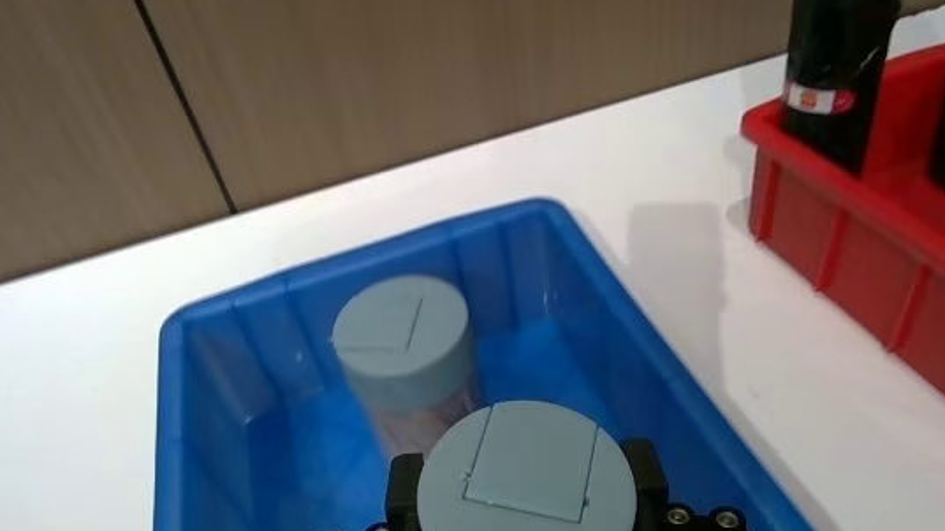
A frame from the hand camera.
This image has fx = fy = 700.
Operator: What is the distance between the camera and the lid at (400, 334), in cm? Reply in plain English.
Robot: Along the camera's viewing axis, the lid at (400, 334) is 23.8 centimeters out.
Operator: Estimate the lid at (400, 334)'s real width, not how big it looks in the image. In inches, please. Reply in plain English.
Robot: The lid at (400, 334) measures 1.8 inches across.
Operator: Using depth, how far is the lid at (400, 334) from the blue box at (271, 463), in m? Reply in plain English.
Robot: The actual distance between the lid at (400, 334) and the blue box at (271, 463) is close to 0.112 meters.
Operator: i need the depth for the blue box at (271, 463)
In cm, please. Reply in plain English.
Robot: The blue box at (271, 463) lies at roughly 30.2 centimeters from the camera.
